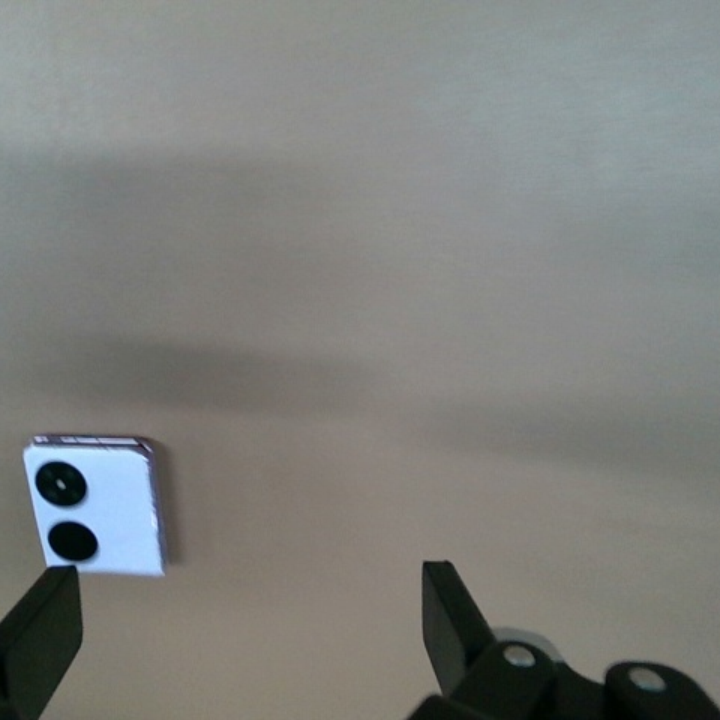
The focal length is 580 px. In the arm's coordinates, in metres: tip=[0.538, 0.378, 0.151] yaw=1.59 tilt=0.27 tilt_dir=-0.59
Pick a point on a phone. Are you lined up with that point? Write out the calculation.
Phone: pixel (98, 506)
Spot straight below the gripper: (312, 378)
Error right in the picture ≈ -0.118 m
Error up in the picture ≈ -0.073 m
Picture right, in the arm's axes = (cos(yaw), sin(yaw)) = (cos(1.59), sin(1.59)) = (-0.019, 1.000)
Picture up, in the arm's axes = (-sin(yaw), cos(yaw)) = (-1.000, -0.019)
Move = error right × picture right + error up × picture up = -0.118 × (-0.019, 1.000) + (-0.073) × (-1.000, -0.019) = (0.075, -0.117) m
Goal = tip + move = (0.538, 0.378) + (0.075, -0.117) = (0.613, 0.261) m
Distance to move = √(0.075² + (-0.117)²) = 0.139 m
Lined up (within 0.02 m)? 0.139 ≥ 0.02, so no
